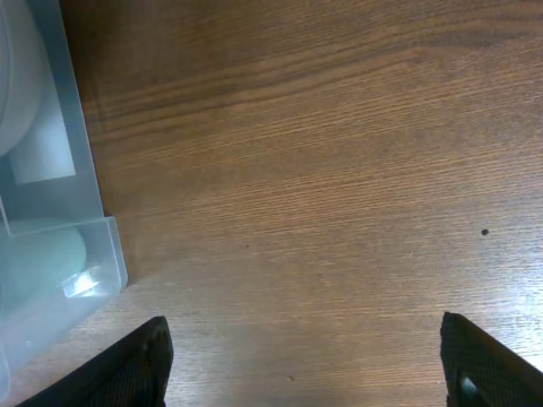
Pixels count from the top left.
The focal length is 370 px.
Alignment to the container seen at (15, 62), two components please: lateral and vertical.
Just 20.2 centimetres to the left and 5.4 centimetres up.
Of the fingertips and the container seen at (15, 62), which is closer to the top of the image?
The container seen at (15, 62) is closer to the top edge than the fingertips.
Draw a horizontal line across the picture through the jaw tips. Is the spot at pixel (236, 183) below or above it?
In the picture, the spot at pixel (236, 183) is above the jaw tips.
